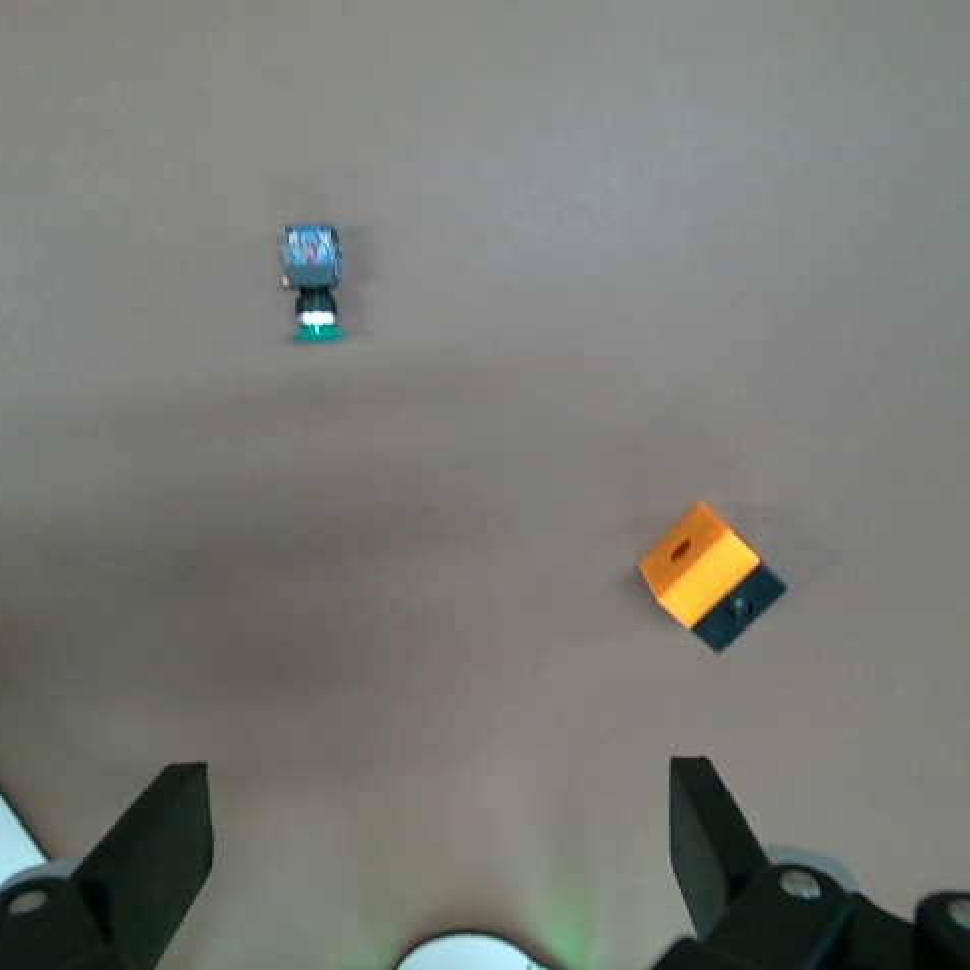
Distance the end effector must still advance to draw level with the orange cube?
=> To be level with the orange cube, the gripper must still advance 0.385 meters.
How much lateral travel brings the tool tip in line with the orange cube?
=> Centering the tool tip on the orange cube calls for a sideways translation of 0.168 meters right.
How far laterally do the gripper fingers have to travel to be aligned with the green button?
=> The left/right gap between the gripper fingers and the green button measures 0.109 meters left.
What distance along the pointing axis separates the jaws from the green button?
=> Along the tool axis, the green button sits beyond the tool tip by 0.400 meters.
